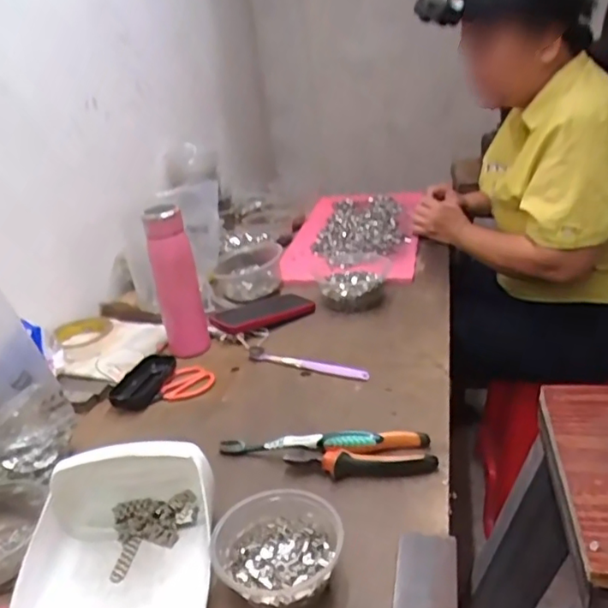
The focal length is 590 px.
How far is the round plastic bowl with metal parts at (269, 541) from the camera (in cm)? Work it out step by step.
Edges: (210, 546), (342, 546)
True size across the line of sight ≈ 11.1 cm
Size in pixels = 342 - 210 = 132 px
Depth = focal length · true size / size in pixels = 590 · 11.1 / 132 = 49.6 cm
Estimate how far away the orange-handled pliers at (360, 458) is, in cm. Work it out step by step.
Edges: (284, 461), (429, 454)
True size across the line of sight ≈ 15.2 cm
Size in pixels = √((429 - 284)² + (461 - 454)²) = 145 px
Depth = focal length · true size / size in pixels = 590 · 15.2 / 145 = 61.8 cm
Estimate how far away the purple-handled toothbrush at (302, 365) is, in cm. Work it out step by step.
Edges: (248, 352), (369, 376)
True size across the line of sight ≈ 17.2 cm
Size in pixels = √((369 - 248)² + (376 - 352)²) = 123 px
Depth = focal length · true size / size in pixels = 590 · 17.2 / 123 = 82.5 cm
